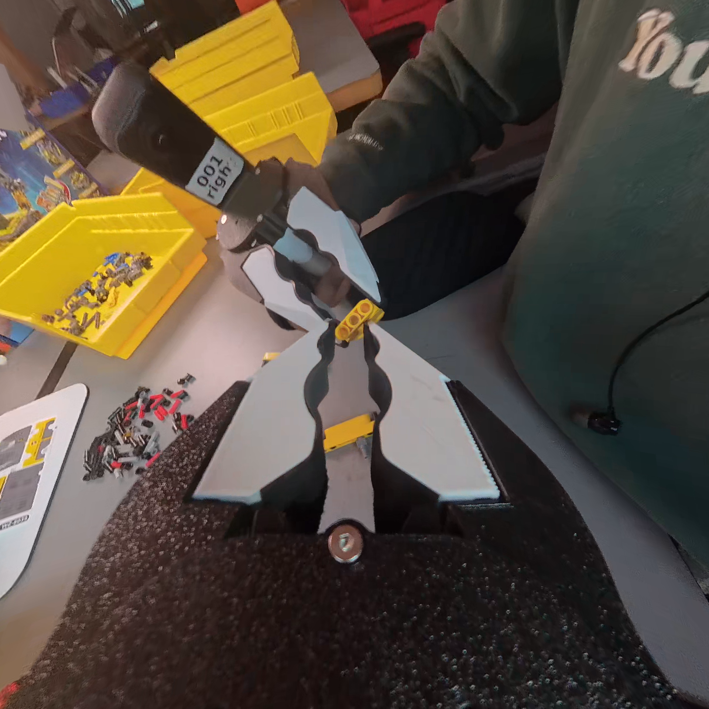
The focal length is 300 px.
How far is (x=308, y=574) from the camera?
48 millimetres

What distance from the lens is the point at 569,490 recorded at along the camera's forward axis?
18.2 centimetres

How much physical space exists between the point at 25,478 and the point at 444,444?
1.499 ft

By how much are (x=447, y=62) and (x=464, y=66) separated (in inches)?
0.67

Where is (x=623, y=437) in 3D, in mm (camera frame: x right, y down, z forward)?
(146, 45, 162)

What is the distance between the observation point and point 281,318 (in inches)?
8.98

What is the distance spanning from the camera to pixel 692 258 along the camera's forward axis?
0.383 ft

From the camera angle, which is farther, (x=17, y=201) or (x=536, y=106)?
(x=17, y=201)

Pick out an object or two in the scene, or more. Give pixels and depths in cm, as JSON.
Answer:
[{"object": "yellow beam", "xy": [347, 431], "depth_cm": 23.8}, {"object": "instruction sheet", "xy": [23, 460], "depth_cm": 33.1}]

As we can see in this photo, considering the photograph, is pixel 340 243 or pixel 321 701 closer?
pixel 321 701

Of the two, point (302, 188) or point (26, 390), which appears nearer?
point (302, 188)

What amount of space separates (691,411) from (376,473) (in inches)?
6.22

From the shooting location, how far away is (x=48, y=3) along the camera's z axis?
8.870 ft

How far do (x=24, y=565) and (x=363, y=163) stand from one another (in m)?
0.484

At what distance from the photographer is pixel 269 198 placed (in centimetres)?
20.5

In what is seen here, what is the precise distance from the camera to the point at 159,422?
315 mm

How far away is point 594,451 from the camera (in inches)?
6.81

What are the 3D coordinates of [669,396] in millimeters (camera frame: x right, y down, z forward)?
(150, 20, 141)
